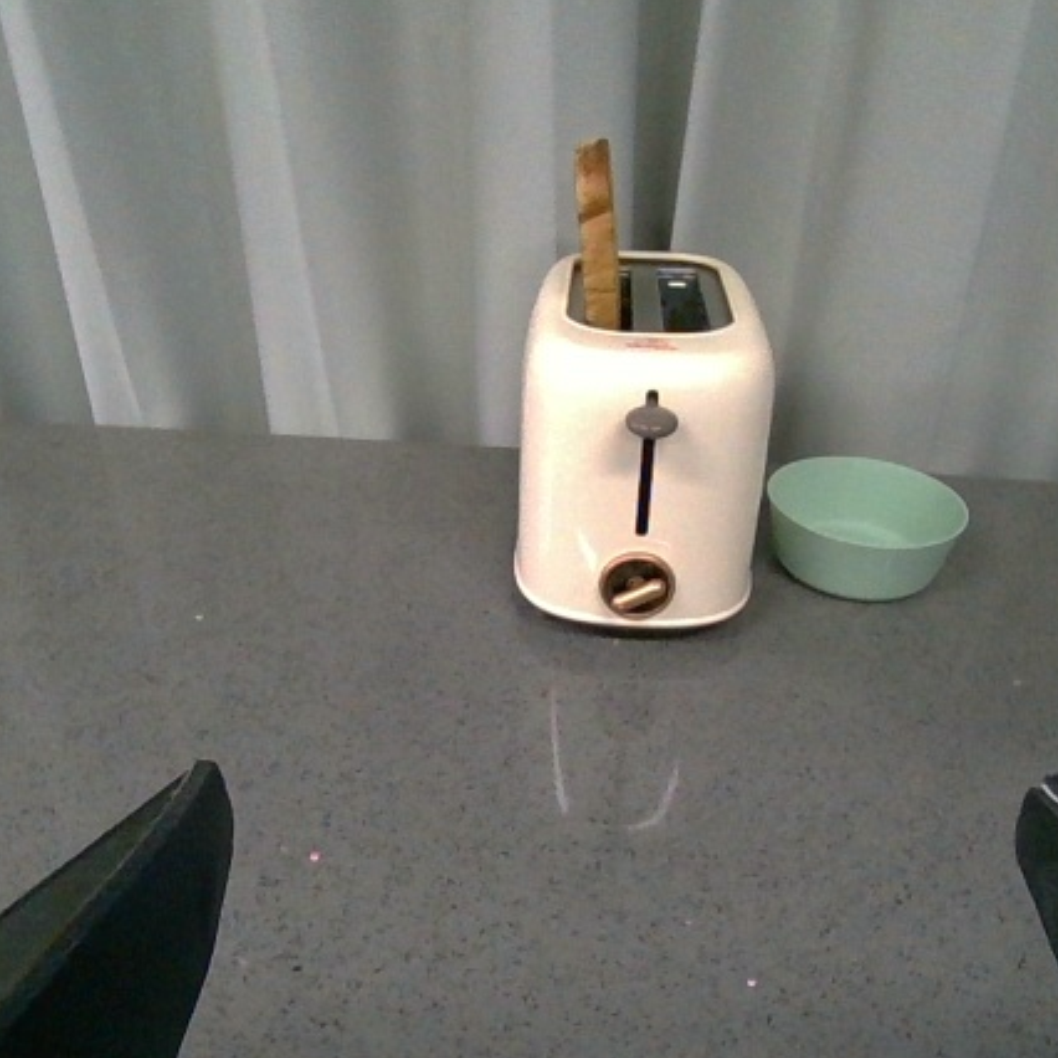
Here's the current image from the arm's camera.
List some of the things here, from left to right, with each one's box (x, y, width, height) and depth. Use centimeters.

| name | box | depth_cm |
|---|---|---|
| white toaster | [514, 253, 261, 375] | 47.7 |
| green bowl | [767, 457, 202, 144] | 67.1 |

